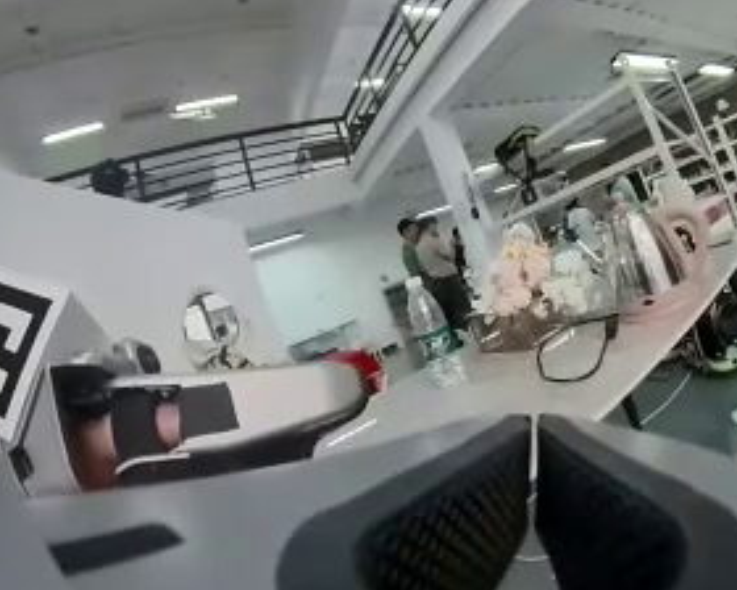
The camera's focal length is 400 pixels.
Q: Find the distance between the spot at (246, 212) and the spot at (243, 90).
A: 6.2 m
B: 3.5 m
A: B: 3.5 m
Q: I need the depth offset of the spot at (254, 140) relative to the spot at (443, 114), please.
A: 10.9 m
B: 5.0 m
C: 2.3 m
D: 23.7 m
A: C: 2.3 m
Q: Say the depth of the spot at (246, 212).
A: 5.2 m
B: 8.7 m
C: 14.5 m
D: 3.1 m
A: A: 5.2 m
